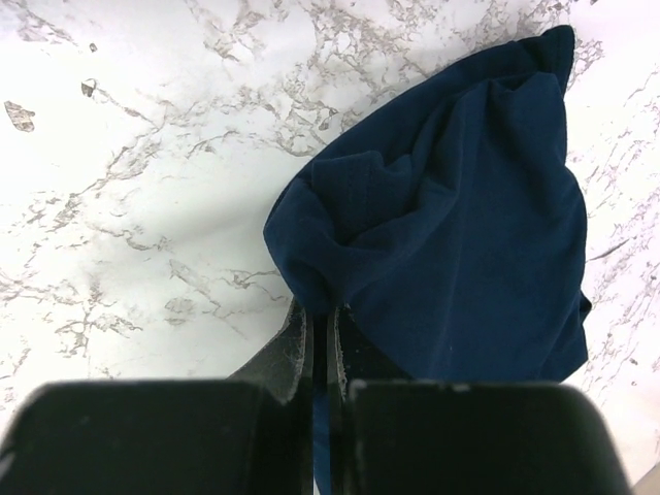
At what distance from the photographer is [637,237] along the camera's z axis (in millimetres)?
342

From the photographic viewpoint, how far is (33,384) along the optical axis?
157 millimetres

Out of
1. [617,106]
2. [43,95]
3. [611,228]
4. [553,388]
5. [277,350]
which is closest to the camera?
[553,388]

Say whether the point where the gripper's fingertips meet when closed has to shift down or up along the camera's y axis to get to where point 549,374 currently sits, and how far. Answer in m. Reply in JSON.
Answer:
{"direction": "down", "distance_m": 0.065}

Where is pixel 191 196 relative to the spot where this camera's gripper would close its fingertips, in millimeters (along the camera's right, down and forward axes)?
(-57, -43, 23)

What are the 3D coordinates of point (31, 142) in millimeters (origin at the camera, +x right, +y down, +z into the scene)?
(-107, -38, 144)

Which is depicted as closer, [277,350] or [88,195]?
[277,350]

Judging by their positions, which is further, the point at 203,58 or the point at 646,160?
the point at 646,160

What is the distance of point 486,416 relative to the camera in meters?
0.03

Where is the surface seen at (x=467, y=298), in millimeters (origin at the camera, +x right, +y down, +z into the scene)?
(76, 28, 221)

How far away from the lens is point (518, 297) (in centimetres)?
23.2

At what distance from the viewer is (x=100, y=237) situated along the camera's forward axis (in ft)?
0.52

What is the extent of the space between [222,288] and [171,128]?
7.2 cm

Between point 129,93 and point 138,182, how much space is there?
3.4 centimetres

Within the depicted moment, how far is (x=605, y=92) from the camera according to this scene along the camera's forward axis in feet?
0.95

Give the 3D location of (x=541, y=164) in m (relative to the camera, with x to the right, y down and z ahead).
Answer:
(0.108, -0.042, 0.202)

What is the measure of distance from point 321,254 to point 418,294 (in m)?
0.08

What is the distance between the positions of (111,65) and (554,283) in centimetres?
24.7

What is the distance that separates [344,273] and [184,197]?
0.295 feet

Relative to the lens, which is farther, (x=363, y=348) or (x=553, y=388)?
(x=363, y=348)

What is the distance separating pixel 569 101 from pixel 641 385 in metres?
0.30

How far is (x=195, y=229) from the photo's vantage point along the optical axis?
0.17 metres

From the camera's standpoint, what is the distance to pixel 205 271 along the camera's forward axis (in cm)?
18.0

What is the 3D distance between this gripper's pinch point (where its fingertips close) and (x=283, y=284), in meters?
0.05

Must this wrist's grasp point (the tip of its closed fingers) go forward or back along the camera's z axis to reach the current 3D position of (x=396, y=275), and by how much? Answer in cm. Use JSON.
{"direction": "forward", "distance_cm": 2.5}

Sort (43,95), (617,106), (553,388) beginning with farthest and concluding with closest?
(617,106), (43,95), (553,388)

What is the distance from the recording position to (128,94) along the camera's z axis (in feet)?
0.51
